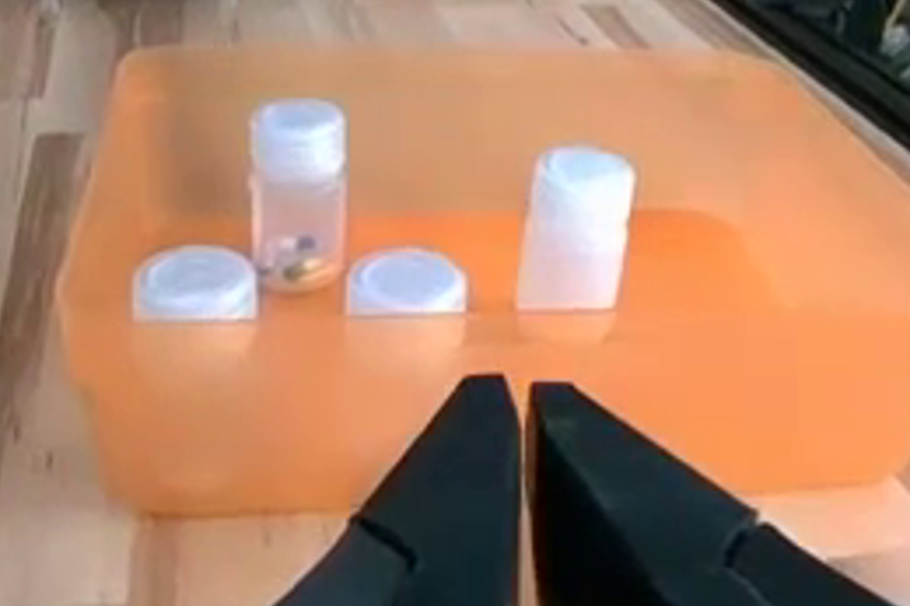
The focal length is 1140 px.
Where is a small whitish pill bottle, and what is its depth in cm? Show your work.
Pixel: (292, 124)
Edge pixels: (297, 99), (297, 288)
Size in pixels = 288 - 99 = 189 px
Physical size ≈ 6.6 cm
Distance = focal length * physical size / size in pixels = 1140 * 6.6 / 189 = 39.8 cm
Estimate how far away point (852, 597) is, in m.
0.064
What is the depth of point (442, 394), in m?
0.293
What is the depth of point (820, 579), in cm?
6.6
